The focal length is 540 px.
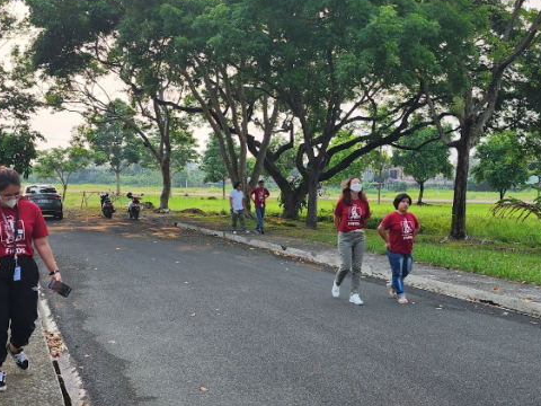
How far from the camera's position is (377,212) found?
3116 centimetres

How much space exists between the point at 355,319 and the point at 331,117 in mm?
14912

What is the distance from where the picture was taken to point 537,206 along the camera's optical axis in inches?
480

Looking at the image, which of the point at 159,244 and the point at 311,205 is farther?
the point at 311,205

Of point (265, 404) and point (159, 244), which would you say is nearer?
point (265, 404)

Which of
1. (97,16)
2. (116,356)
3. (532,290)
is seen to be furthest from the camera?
(97,16)

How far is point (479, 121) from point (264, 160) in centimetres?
920

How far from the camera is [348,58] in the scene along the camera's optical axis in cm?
1305

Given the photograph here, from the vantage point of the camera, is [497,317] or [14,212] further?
[497,317]

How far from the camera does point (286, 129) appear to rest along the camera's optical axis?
83.8 ft

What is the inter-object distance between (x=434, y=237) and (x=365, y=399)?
14303 mm

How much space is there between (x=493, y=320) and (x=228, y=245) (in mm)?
8979

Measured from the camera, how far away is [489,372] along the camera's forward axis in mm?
4583

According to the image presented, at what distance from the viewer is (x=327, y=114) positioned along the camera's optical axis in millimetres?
20985

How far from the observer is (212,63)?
17.5 m

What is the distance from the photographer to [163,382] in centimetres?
421

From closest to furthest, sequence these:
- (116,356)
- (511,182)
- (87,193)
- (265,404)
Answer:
(265,404)
(116,356)
(511,182)
(87,193)

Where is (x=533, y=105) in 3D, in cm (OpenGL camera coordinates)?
(928, 343, -1967)

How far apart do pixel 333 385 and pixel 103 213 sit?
2356 cm

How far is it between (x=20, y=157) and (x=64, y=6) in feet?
32.3

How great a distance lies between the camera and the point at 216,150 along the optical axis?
168 ft

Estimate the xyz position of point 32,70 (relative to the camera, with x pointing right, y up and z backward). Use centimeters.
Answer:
(-996, 553, -2210)

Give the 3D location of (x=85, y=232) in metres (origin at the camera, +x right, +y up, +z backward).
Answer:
(-6.10, -0.98, -17.34)
